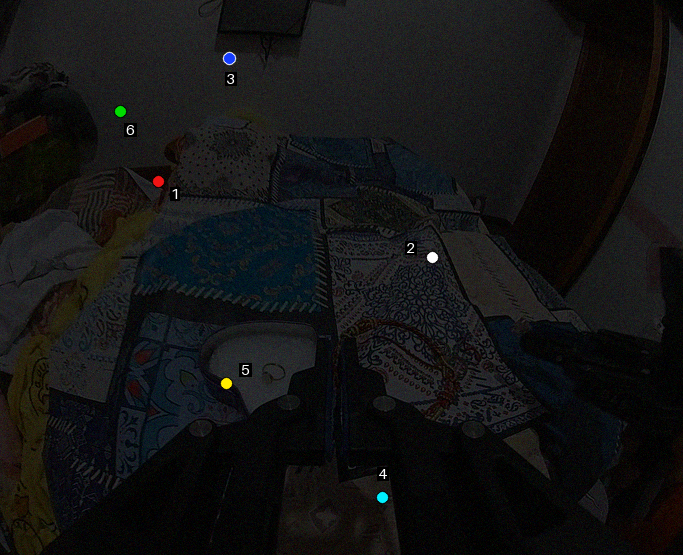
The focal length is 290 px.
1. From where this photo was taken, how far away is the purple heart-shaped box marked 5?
7.1 in
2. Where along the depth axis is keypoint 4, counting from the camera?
5.3 in
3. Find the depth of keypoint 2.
13.3 in
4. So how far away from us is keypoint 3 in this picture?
39.3 in
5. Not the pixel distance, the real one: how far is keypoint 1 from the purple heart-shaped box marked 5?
35.3 in
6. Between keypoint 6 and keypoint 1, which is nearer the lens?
keypoint 1
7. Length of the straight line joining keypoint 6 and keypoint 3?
25.8 in
